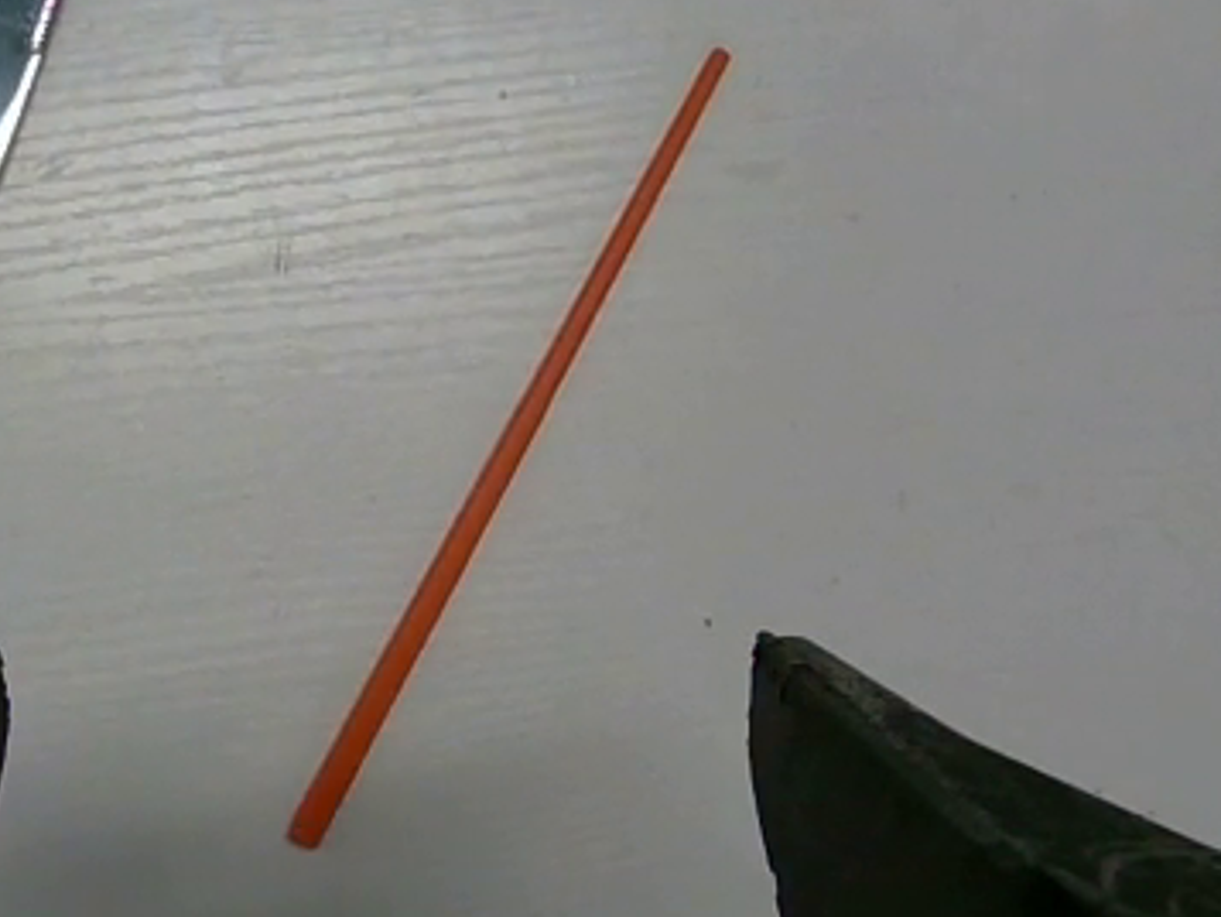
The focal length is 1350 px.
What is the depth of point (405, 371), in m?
0.277
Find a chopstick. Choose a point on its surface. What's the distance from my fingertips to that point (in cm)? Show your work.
Where the fingertips would meet: at (370, 664), depth ≈ 14.9 cm
Chopstick: at (343, 764), depth ≈ 27.6 cm
Forward = object depth − fingertip depth = 27.6 − 14.9 = 12.7 cm
Right of the fingertips ≈ -1.0 cm
Down from the fingertips ≈ 3.5 cm
Distance = √(forward² + right² + down²) = √(12.7² + (-1.0)² + 3.5²) = 13.2 cm
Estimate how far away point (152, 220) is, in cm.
26.9
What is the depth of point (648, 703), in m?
0.286
